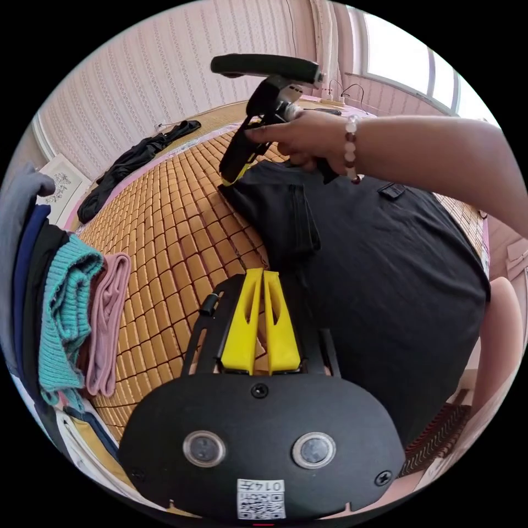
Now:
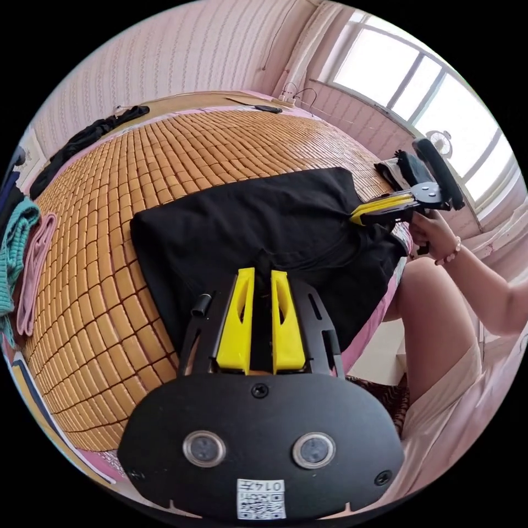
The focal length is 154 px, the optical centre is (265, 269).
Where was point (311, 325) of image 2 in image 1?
on the gripper
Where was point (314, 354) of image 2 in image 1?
on the gripper
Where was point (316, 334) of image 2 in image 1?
on the gripper
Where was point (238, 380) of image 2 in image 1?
on the gripper
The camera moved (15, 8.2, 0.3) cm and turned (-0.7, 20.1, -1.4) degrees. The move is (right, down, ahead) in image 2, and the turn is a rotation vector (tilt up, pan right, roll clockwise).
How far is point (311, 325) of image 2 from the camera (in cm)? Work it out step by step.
Same point in image 1: it moves with the camera, so can't triangulate
Depth by eye ≈ 7.6 cm
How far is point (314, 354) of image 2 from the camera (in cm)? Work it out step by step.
Same point in image 1: it moves with the camera, so can't triangulate
Depth by eye ≈ 6.2 cm
